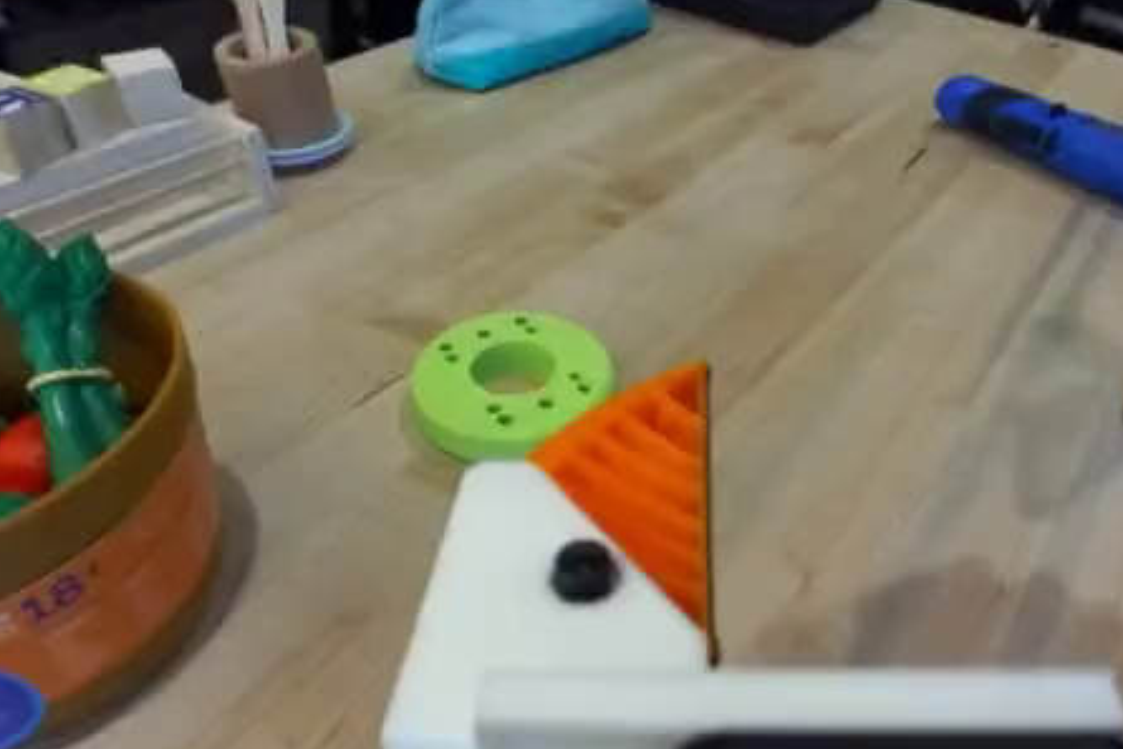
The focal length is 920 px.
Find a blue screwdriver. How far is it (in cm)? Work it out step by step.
Location: (1119, 162)
Edges: (1080, 185), (1104, 124)
Size in the image = sqrt((1104 - 1080)^2 + (185 - 124)^2) = 66 px
Physical size ≈ 4.1 cm
Depth = focal length * physical size / size in the image = 920 * 4.1 / 66 = 57.2 cm
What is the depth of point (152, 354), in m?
0.312
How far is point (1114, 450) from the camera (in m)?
0.424
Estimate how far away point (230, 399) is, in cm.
40.7
